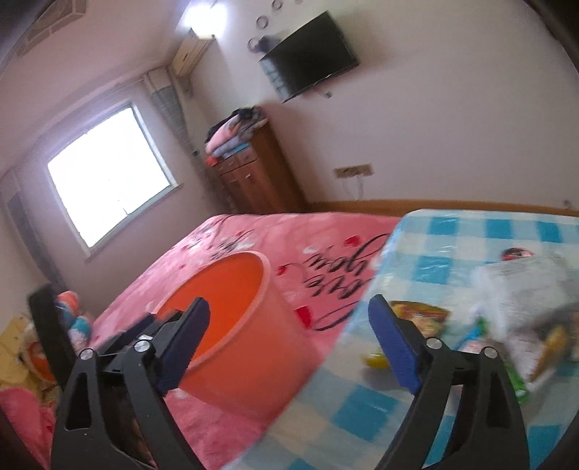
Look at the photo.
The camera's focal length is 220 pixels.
Going by depth from the camera, is the surface at 347,98 the nearer one relative to the surface at 279,313? (yes/no)
No
Find the distance between the surface at 206,209 and the camera. Tell me briefly.
Roughly 8.8 feet from the viewpoint.
I'd like to know which is nearer the camera: the surface at 180,129 or the surface at 288,315. Tell me briefly.
The surface at 288,315.
How far away from the viewer does the surface at 242,390 sit? Tell me briefly.
I'd estimate 0.6 feet.
Quick one: depth of the surface at 218,98? Tell me briefly.
Around 6.7 feet.
What distance separates the surface at 242,390 from the surface at 206,209? Tell me briefly.
About 9.0 feet.
